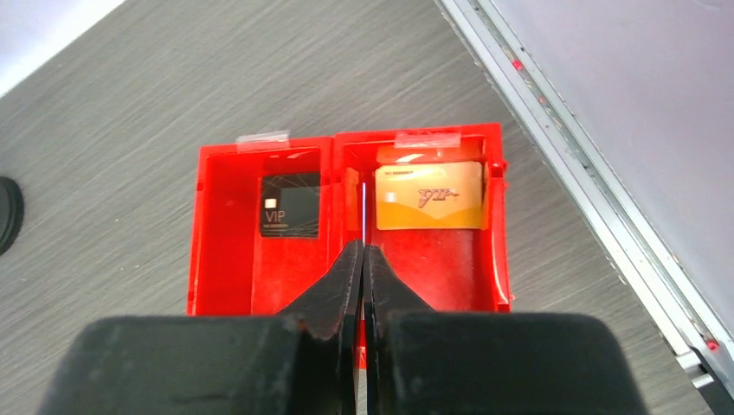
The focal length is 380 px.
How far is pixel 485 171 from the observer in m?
0.28

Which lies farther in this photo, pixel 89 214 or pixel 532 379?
pixel 89 214

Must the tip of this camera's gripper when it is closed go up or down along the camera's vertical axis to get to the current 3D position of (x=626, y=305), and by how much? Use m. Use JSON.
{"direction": "down", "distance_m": 0.057}

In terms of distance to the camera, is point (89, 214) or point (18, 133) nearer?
point (89, 214)

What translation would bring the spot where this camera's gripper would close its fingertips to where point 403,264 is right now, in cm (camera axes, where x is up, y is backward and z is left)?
(-3.2, -17.9, -3.3)

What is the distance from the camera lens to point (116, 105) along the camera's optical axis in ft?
1.50

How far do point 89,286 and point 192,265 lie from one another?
0.23 m

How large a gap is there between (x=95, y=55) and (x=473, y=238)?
1.716 feet

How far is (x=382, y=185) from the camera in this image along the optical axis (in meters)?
0.33

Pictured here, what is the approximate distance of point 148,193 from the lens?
42.4cm

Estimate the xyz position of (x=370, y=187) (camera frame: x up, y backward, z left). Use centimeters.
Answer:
(2.0, -34.0, -0.1)

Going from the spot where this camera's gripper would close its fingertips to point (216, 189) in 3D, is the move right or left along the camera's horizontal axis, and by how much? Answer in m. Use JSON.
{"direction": "left", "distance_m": 0.127}

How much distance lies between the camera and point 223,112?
41.1 cm

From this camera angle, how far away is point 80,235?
0.44m

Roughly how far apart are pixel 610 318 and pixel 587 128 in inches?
6.45

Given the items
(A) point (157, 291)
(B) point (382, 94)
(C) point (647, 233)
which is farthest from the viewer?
(A) point (157, 291)

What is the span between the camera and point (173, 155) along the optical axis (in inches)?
16.63

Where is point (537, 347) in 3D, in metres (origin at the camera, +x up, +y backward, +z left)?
(-0.012, -0.032, -0.015)

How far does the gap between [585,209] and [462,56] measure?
6.89 inches

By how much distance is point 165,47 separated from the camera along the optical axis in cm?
44.9

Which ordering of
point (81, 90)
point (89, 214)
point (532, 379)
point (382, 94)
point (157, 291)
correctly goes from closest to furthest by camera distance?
point (532, 379) → point (382, 94) → point (157, 291) → point (89, 214) → point (81, 90)

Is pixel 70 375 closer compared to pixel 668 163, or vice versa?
pixel 70 375

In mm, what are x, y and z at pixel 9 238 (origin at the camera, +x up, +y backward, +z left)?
(-37, -465, 452)

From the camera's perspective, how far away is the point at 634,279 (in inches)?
11.42

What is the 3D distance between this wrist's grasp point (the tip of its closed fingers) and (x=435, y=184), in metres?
0.18

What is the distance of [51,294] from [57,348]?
0.06m

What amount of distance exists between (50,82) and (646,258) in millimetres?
709
